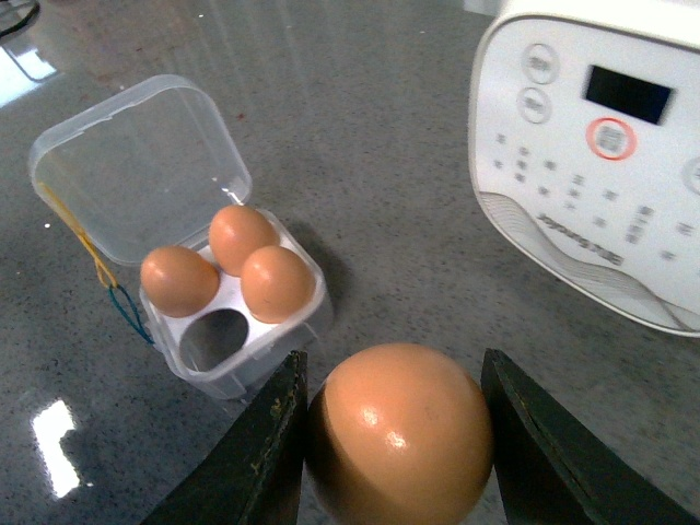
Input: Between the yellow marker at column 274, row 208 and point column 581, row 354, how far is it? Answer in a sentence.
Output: This image doesn't seem to have a yellow marker in it.
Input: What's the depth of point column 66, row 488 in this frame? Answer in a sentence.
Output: The image puts point column 66, row 488 at a depth of 24.8 cm.
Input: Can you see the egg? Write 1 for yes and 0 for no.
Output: 1
